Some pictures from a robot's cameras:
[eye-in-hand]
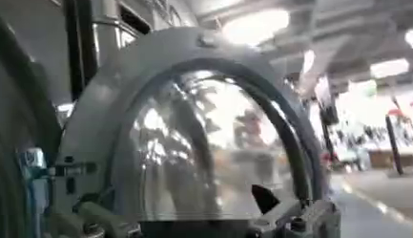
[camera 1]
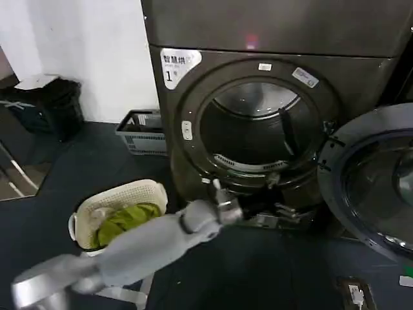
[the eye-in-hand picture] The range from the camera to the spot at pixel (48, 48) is 41.8 centimetres.
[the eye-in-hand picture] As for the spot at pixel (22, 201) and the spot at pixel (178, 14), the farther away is the spot at pixel (178, 14).
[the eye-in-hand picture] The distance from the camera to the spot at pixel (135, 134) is 43.0 centimetres.
